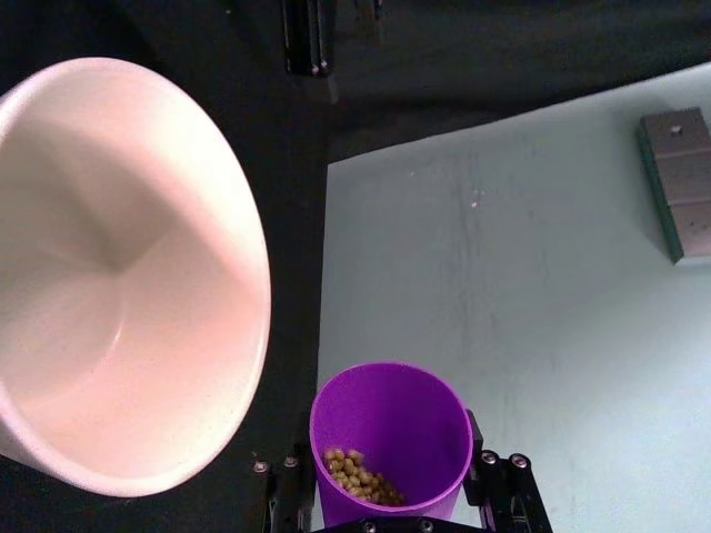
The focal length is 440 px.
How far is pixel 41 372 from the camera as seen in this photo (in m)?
0.165

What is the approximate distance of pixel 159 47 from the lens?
26.9 centimetres

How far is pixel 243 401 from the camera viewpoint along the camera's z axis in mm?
176

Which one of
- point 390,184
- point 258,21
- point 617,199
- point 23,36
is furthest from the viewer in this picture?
point 390,184

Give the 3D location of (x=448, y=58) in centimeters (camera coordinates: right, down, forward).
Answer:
(16.5, -36.9, 76.6)

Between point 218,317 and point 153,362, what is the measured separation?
0.107 feet

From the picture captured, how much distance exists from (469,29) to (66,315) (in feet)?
2.506

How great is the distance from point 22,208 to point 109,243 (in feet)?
0.131

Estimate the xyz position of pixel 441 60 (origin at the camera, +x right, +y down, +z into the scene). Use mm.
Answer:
(154, -367, 771)

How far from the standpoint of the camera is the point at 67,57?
20.3cm

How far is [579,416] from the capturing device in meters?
0.631

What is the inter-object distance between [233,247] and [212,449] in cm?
8.8

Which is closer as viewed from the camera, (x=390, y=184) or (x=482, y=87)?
(x=482, y=87)

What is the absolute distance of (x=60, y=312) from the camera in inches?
6.86

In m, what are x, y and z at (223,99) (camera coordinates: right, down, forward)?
(-0.101, -0.130, 0.336)

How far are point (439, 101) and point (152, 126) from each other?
0.706 meters

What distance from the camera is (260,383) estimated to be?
0.355m

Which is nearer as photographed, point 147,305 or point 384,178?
point 147,305

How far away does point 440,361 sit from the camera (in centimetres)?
71.4

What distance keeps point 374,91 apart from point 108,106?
2.388 ft

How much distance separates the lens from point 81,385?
6.86 inches

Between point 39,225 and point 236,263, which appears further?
point 236,263

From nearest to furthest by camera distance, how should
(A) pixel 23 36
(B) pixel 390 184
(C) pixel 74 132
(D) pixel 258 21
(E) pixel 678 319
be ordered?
(C) pixel 74 132
(A) pixel 23 36
(D) pixel 258 21
(E) pixel 678 319
(B) pixel 390 184
